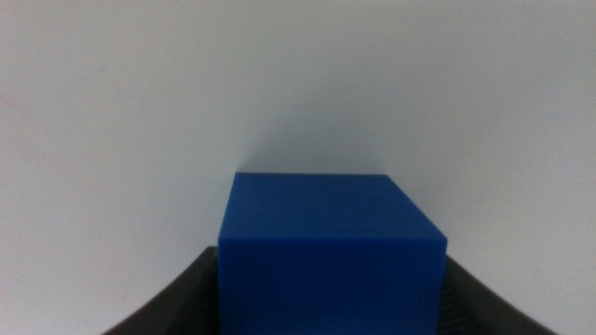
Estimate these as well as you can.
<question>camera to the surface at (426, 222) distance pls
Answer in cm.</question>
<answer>11.3 cm.</answer>
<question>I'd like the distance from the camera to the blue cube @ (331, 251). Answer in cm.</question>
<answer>9.9 cm.</answer>
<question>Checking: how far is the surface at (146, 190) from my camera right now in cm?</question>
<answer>15.1 cm.</answer>
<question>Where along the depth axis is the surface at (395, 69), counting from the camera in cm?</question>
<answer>14.1 cm.</answer>
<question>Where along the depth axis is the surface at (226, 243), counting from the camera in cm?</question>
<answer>9.7 cm.</answer>
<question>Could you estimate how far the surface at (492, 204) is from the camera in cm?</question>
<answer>15.7 cm.</answer>
